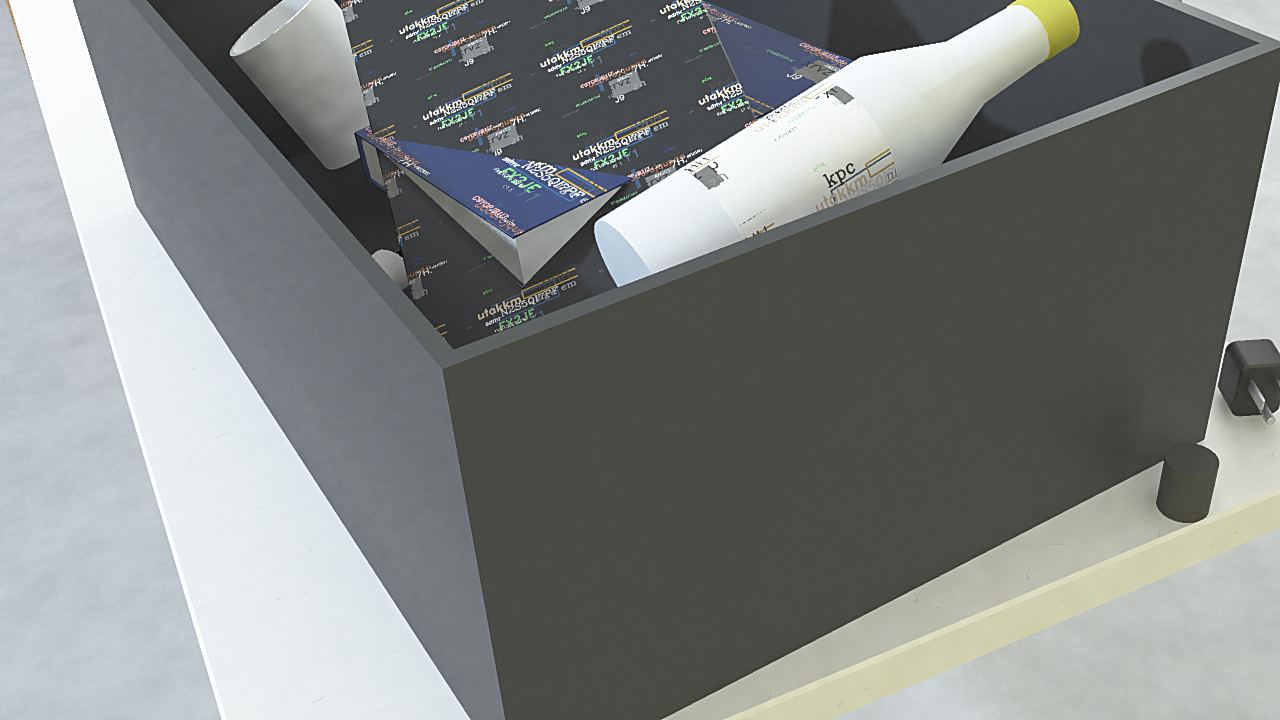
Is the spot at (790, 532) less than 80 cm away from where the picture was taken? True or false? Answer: true
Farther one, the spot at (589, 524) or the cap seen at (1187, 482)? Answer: cap seen at (1187, 482)
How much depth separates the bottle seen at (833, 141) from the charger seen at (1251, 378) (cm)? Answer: 15.7
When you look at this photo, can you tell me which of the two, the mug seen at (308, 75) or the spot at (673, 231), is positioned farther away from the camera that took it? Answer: mug seen at (308, 75)
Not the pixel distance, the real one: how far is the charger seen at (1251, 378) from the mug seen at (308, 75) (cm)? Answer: 57.2
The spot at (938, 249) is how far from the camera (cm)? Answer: 57.8
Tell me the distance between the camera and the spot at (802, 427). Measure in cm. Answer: 58.9
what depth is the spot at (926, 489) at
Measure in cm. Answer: 65.4
